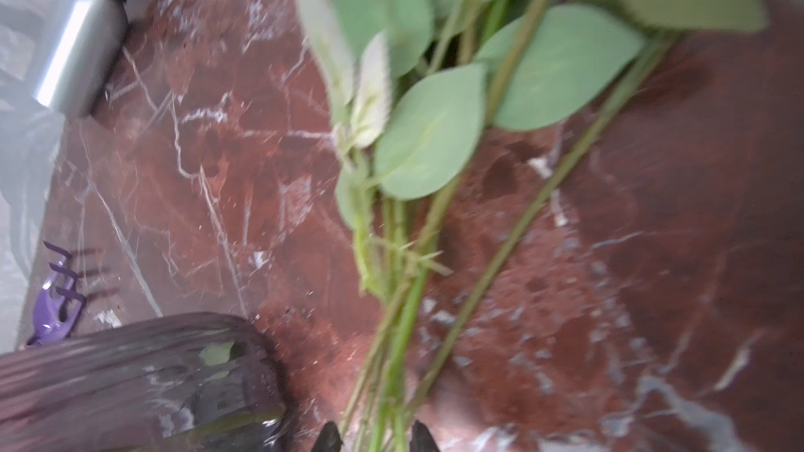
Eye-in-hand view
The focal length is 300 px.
Scanning the photo from top to bottom, which of the green stem @ (491, 20) or the purple hand fork @ (53, 323) would you reach first? The green stem.
Poking the green stem @ (491, 20) so it drifts away from the purple hand fork @ (53, 323): left or right side, as the camera sees it? Left.
If the green stem @ (491, 20) were spun around to face directly toward the purple hand fork @ (53, 323), which side of the picture would it be facing, left or right? Left.
Discarding the one that sits higher in the picture, which of the green stem @ (491, 20) or the purple hand fork @ (53, 323) is kept? The purple hand fork.
